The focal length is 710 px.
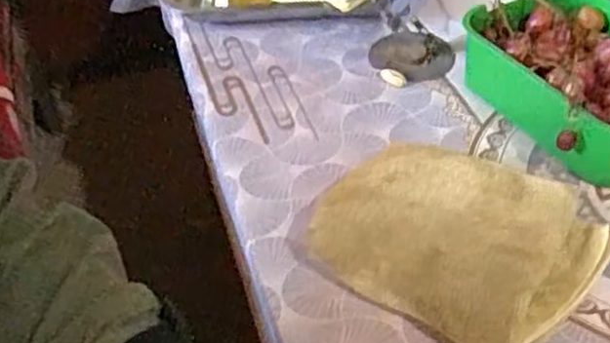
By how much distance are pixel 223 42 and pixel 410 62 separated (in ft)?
0.67

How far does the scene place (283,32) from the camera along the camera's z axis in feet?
2.58

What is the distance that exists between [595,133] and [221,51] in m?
0.41

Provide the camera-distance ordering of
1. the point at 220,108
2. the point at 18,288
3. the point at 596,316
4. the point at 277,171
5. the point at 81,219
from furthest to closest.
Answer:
the point at 220,108 > the point at 277,171 > the point at 596,316 > the point at 81,219 > the point at 18,288

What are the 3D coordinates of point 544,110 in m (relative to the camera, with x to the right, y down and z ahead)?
(0.210, -0.054, 0.609)

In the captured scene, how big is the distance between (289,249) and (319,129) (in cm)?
14.5

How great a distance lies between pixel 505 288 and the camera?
0.47 metres

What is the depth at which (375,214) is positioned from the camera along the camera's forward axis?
53.4cm

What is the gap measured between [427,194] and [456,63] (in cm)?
22.0

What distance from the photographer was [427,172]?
0.56m

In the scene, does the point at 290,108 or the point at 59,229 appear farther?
the point at 290,108

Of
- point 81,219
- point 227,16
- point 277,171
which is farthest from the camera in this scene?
point 227,16

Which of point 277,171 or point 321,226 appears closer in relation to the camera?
point 321,226

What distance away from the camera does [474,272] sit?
0.48m

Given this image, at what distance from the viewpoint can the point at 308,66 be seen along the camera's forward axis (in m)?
0.74

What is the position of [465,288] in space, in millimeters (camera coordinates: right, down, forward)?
(109, 80, 475)

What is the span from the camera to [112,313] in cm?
34.4

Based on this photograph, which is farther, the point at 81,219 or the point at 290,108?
the point at 290,108

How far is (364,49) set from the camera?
748 mm

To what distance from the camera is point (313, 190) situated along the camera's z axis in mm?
610

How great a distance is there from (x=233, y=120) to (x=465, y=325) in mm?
314

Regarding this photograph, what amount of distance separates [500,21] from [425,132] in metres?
0.13

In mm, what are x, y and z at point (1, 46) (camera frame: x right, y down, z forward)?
(-433, -180, 1067)
